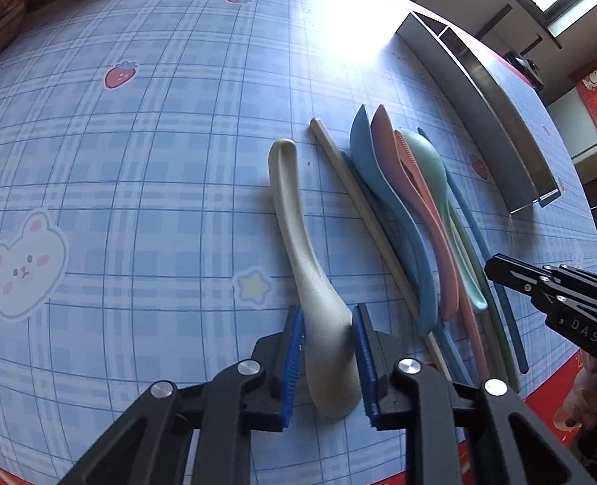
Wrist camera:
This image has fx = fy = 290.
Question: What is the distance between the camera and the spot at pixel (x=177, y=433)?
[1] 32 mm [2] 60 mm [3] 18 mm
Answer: [2]

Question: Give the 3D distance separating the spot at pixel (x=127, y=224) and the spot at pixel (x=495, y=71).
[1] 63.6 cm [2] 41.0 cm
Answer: [1]

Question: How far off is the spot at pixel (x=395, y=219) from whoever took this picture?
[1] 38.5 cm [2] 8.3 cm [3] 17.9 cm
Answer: [3]

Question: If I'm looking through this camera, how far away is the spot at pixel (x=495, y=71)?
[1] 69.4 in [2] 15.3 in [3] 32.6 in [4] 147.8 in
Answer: [2]

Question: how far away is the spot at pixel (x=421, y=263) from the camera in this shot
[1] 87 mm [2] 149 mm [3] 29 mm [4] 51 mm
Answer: [2]

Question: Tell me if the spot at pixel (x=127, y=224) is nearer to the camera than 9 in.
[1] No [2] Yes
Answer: [2]

